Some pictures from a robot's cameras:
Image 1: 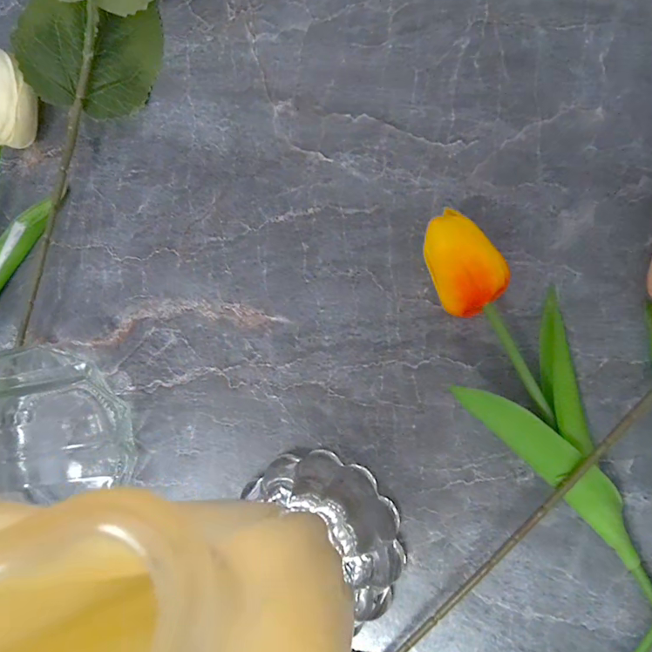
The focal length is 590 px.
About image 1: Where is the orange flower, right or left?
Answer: right
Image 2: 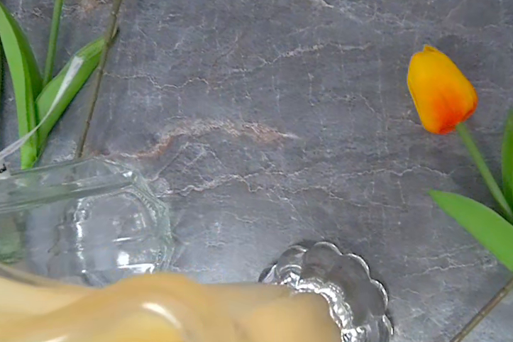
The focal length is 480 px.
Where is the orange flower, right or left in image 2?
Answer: right
